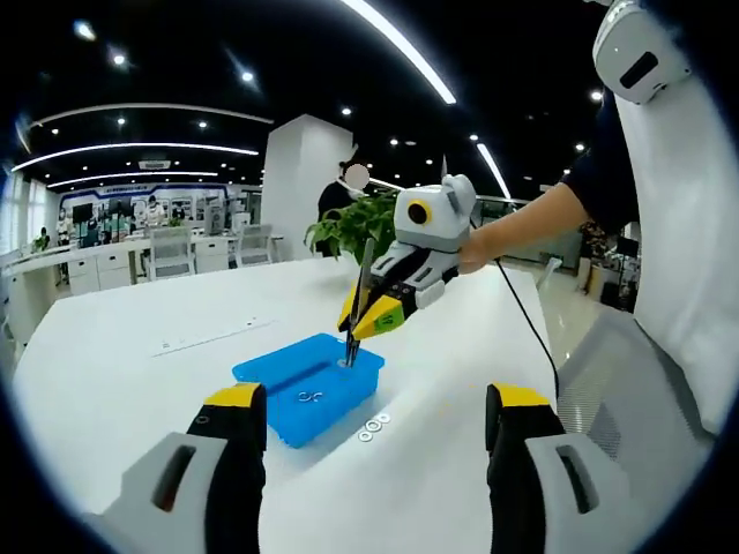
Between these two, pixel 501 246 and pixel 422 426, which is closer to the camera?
pixel 422 426

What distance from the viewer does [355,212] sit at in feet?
2.552

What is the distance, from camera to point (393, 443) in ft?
0.727

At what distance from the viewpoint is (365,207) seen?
807mm

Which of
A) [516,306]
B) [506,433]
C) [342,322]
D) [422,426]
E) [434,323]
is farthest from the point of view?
[516,306]

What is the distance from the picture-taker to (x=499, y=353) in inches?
16.80

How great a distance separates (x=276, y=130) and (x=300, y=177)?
120.4 cm

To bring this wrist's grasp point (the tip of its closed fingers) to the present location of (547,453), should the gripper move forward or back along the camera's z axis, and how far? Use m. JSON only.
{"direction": "back", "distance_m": 0.069}

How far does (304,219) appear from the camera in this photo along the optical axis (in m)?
3.206

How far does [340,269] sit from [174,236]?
1840 millimetres

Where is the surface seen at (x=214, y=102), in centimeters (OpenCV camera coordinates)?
(-232.6, -255.3, 224.6)

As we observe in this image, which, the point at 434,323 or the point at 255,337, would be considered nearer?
the point at 255,337

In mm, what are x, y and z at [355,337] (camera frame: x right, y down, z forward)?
(-16, 50, 199)

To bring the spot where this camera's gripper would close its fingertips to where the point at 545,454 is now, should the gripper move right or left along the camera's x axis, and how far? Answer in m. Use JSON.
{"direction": "right", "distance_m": 0.050}

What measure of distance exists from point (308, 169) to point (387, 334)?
10.612ft

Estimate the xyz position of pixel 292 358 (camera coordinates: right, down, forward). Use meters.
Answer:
(-0.117, 0.115, 0.322)

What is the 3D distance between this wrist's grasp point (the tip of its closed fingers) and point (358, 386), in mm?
175

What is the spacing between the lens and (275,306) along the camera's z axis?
596 mm

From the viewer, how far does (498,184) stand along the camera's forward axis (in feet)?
16.447

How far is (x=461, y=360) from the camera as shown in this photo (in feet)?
1.334

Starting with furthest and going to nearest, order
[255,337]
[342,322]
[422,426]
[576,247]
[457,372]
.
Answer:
[576,247] > [255,337] > [457,372] > [422,426] > [342,322]

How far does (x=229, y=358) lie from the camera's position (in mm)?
341

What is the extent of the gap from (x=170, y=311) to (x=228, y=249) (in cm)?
228.9

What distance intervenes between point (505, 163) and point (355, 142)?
10.247 feet

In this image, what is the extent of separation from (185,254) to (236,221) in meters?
1.568

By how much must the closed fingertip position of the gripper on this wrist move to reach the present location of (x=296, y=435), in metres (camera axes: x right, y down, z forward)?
(-0.081, 0.096, 0.079)

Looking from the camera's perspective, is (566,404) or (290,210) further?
(290,210)
